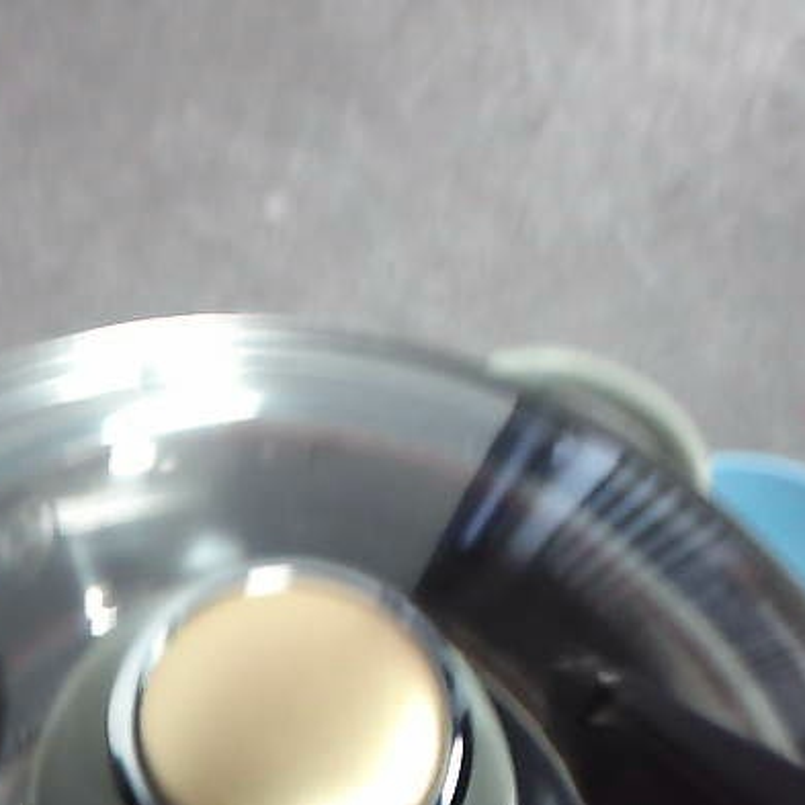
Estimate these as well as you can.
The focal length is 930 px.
**Question:** How far is the knob seen at [295, 740] from where the picture was taken?
**Answer:** 117 mm

